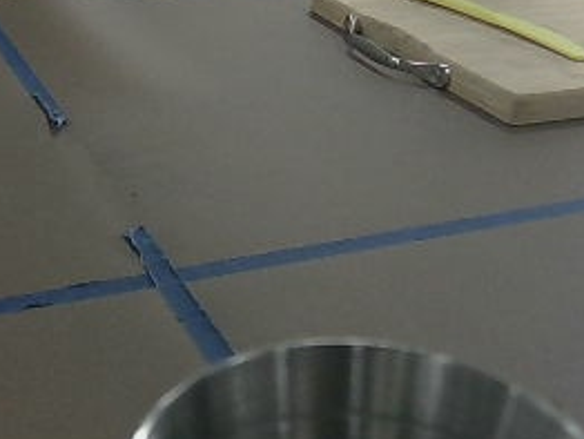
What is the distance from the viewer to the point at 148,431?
0.18 metres

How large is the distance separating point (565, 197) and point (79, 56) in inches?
11.46

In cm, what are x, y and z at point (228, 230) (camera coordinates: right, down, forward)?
(-2.5, 0.4, 40.3)

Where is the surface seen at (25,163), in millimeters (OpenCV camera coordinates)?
(-117, -24, 450)

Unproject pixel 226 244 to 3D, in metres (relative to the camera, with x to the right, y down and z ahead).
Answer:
(-0.025, 0.009, 0.393)

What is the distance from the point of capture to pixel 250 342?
0.33 m

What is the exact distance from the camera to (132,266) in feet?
1.22

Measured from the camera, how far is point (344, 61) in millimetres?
606

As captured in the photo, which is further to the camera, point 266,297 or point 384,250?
point 384,250

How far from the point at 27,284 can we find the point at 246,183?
0.12 m

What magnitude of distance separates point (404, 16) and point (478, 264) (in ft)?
0.94

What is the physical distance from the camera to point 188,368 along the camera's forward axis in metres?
0.32

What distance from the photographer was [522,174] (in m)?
0.47

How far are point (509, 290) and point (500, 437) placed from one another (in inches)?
7.20

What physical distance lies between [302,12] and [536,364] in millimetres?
417

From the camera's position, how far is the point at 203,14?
68.9 centimetres

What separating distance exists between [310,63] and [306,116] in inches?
3.50

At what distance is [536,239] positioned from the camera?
1.344ft

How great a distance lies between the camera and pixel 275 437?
0.657ft
